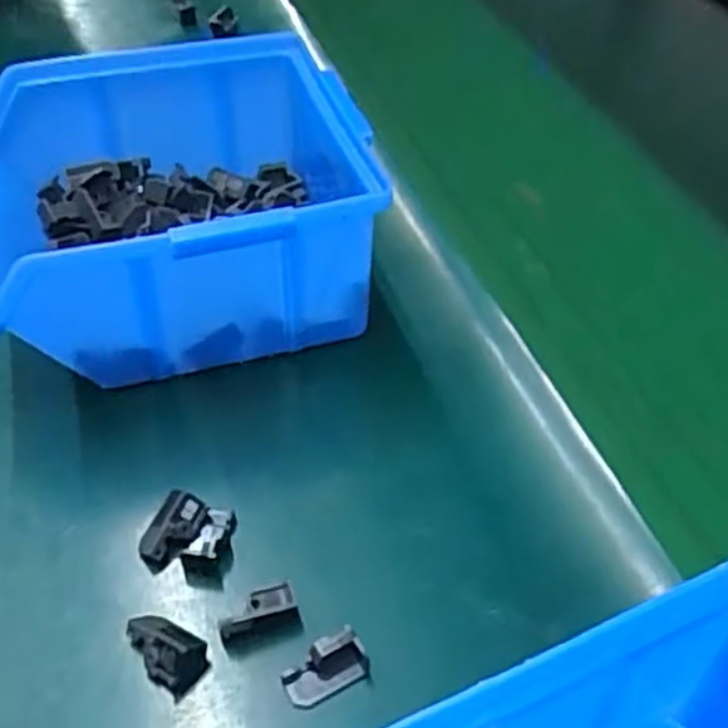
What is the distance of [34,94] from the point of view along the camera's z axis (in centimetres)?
32.4

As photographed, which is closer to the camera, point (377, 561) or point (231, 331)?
point (377, 561)

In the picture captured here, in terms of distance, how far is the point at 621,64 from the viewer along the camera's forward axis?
129.0 cm

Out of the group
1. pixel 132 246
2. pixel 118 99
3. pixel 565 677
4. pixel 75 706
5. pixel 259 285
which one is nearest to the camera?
pixel 565 677

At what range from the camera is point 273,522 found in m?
0.257

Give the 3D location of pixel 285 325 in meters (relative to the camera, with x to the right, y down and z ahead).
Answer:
(-0.027, -0.013, 0.292)

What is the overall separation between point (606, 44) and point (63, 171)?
112.4 cm

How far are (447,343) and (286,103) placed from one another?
12.7cm

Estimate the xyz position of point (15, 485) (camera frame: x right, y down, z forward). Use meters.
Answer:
(-0.110, 0.038, 0.266)

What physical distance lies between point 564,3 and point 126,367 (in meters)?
1.126

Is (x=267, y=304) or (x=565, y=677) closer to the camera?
(x=565, y=677)

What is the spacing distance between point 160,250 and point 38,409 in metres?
0.080

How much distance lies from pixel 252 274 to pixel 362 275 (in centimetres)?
4.0

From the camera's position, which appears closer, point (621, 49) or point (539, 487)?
point (539, 487)

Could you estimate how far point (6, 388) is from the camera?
29.2 cm

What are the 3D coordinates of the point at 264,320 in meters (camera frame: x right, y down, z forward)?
(-0.034, -0.015, 0.287)

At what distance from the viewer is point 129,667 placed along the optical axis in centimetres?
22.2

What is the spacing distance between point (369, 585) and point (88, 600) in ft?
0.259

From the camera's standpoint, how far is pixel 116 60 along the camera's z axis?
0.326 m

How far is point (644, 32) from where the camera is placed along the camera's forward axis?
4.099 ft

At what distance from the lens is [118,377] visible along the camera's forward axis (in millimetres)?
289

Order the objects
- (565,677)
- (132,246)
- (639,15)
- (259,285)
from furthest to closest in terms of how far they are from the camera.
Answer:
(639,15)
(259,285)
(132,246)
(565,677)

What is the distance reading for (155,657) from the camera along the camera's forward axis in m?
0.217
